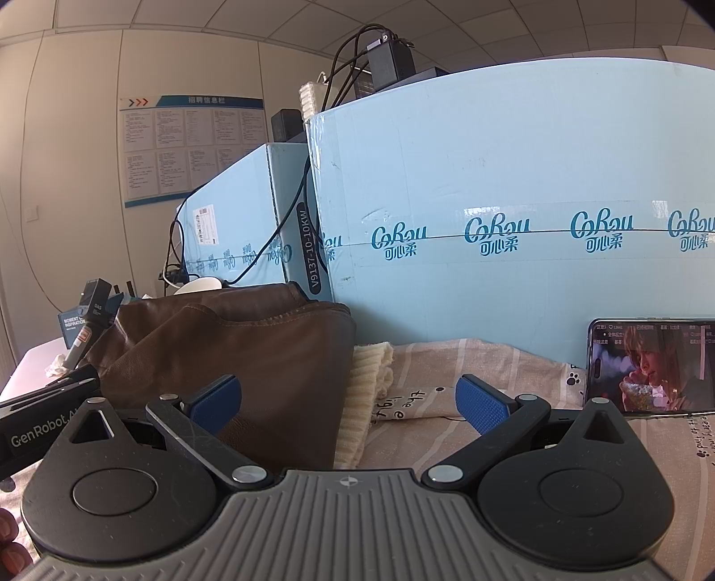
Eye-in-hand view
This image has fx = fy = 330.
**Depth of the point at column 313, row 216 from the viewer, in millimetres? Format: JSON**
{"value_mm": 404}

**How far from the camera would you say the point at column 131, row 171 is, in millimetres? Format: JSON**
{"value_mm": 1713}

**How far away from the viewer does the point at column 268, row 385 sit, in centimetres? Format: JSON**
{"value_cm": 19.2}

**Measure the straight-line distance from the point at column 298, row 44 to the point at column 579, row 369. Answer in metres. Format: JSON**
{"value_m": 3.404}

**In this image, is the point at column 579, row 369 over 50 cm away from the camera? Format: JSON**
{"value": false}

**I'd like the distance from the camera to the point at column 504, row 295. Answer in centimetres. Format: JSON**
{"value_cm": 24.6}

